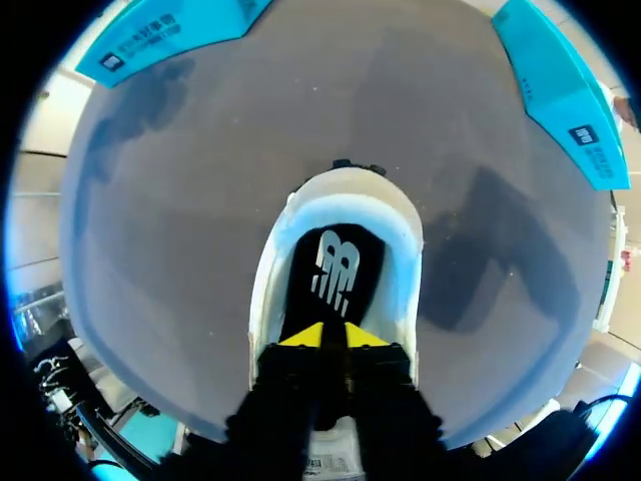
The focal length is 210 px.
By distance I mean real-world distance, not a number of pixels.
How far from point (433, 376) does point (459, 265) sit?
0.140 metres

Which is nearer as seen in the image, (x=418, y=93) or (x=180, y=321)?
(x=418, y=93)

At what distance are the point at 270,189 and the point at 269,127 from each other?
61 mm

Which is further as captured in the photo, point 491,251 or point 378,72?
point 491,251

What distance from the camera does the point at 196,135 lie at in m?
0.163

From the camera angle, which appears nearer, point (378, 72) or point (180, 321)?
point (378, 72)

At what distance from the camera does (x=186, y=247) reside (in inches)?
6.93

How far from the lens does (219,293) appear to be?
0.598ft

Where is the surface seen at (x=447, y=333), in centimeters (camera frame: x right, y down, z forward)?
(12.3, 9.5, 19.3)

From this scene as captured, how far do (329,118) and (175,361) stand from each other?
0.344 metres

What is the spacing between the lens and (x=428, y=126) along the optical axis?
16.9cm

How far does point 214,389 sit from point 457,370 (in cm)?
31.6

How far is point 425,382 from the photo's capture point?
0.201 meters

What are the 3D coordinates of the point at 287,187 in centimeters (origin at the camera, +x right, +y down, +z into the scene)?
(-4.0, -5.0, 17.3)

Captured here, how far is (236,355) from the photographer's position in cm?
19.1

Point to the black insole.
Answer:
[336,265]

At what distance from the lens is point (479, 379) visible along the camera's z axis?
8.12 inches

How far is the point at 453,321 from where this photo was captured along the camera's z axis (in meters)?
0.192
